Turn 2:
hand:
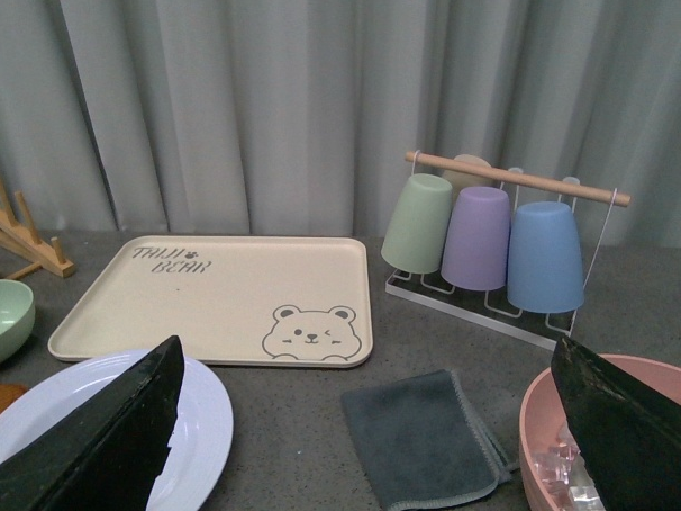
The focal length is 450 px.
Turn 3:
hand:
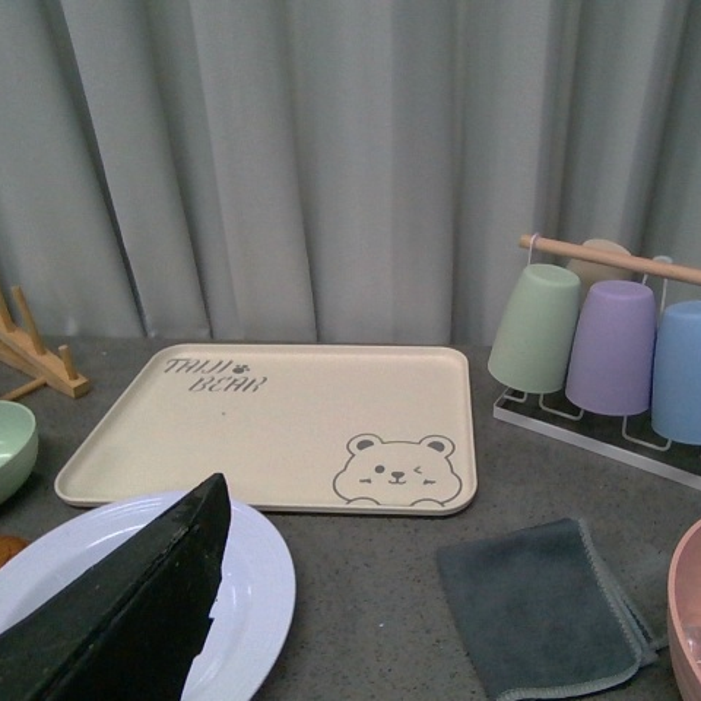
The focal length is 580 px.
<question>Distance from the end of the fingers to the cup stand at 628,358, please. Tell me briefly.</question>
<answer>Roughly 0.440 metres.</answer>
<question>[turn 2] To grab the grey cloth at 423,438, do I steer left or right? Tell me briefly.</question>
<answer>Right for the grey cloth at 423,438.</answer>
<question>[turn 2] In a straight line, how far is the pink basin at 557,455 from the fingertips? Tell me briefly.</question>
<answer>0.351 metres.</answer>
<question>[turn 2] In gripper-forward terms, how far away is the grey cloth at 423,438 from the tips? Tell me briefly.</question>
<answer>Looks like 0.189 metres.</answer>
